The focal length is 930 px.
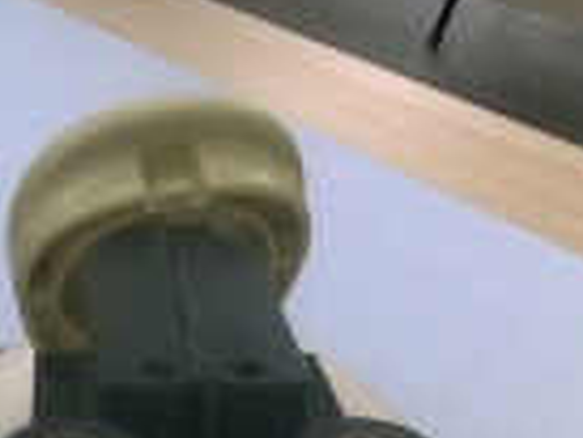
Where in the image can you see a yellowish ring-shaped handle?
(159, 219)

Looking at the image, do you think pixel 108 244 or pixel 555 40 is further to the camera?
pixel 555 40

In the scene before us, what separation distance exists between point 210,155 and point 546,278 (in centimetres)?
26.2

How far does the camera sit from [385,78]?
491mm

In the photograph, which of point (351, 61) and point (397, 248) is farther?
point (351, 61)

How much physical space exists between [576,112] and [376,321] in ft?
4.980

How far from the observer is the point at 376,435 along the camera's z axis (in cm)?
7.6

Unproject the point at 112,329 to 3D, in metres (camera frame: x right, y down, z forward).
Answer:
(-0.017, 0.010, 0.085)

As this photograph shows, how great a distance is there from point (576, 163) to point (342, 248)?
153 mm

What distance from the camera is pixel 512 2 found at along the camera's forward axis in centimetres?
152.3

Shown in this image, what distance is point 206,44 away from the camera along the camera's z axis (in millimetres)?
501

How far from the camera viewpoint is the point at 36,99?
0.398 m

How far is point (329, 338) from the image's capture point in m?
0.312

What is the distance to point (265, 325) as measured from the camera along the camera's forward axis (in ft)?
0.288

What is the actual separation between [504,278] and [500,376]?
47 millimetres

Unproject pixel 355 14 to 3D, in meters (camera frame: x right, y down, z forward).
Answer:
(0.118, -0.416, 1.977)

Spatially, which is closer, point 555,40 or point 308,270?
point 308,270

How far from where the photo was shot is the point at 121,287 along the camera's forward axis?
0.092m
